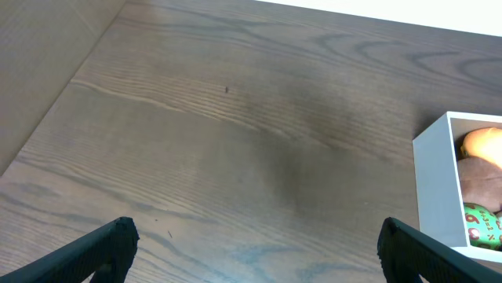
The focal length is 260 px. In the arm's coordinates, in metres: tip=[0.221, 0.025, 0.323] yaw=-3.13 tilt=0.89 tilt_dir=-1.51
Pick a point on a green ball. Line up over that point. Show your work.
Green ball: at (483, 223)
Going straight down, the gripper lands at: (262, 253)
Offset right in the picture: about 0.280 m
Offset up in the picture: about 0.036 m
Picture right, in the arm's axes = (cos(yaw), sin(yaw)) = (cos(-3.13), sin(-3.13)) = (-1.000, -0.012)
Picture up, in the arm's axes = (-sin(yaw), cos(yaw)) = (0.012, -1.000)
Move = offset right * picture right + offset up * picture up = 0.280 * (-1.000, -0.012) + 0.036 * (0.012, -1.000) = (-0.280, -0.039) m
New position = tip + move = (0.221, 0.025) + (-0.280, -0.039) = (-0.059, -0.014) m
Length of the move = sqrt((-0.280)^2 + (-0.039)^2) = 0.283 m
Lined up before moving (within 0.02 m)? 0.283 >= 0.02, so no
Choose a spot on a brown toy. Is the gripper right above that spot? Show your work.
Brown toy: at (480, 174)
Going straight down, the gripper lands at: (262, 253)
Offset right in the picture: about 0.300 m
Offset up in the picture: about 0.101 m
Picture right, in the arm's axes = (cos(yaw), sin(yaw)) = (cos(-3.13), sin(-3.13)) = (-1.000, -0.012)
Picture up, in the arm's axes = (-sin(yaw), cos(yaw)) = (0.012, -1.000)
Move = offset right * picture right + offset up * picture up = 0.300 * (-1.000, -0.012) + 0.101 * (0.012, -1.000) = (-0.299, -0.105) m
New position = tip + move = (0.221, 0.025) + (-0.299, -0.105) = (-0.078, -0.080) m
Length of the move = sqrt((-0.299)^2 + (-0.105)^2) = 0.317 m
Lined up (within 0.02 m)? 0.317 >= 0.02, so no
